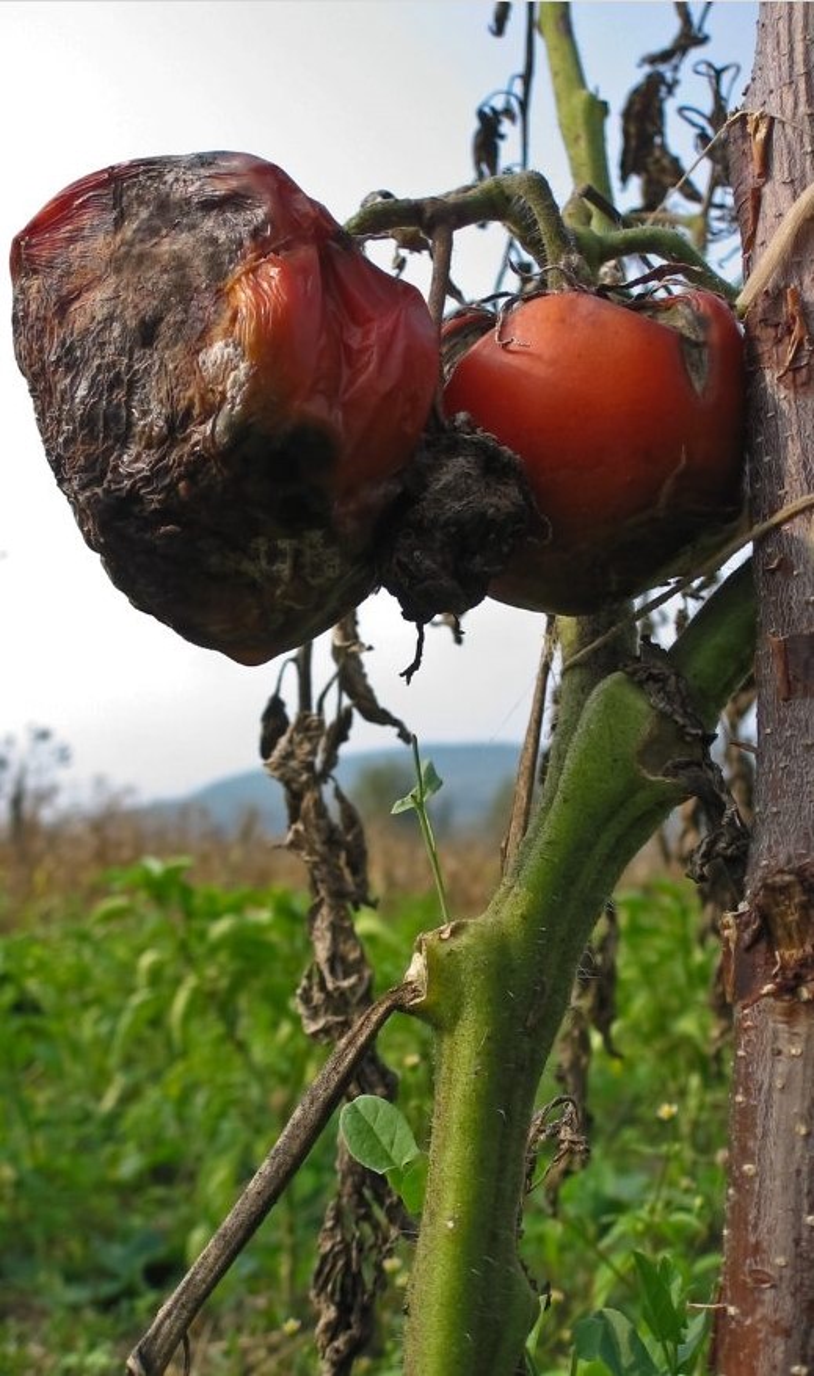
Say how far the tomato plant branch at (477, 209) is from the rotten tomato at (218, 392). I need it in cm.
7.7
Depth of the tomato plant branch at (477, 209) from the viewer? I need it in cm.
40.4
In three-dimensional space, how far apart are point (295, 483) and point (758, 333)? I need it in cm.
9.4
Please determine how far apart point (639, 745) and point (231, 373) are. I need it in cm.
9.6
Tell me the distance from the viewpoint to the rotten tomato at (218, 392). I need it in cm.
35.6
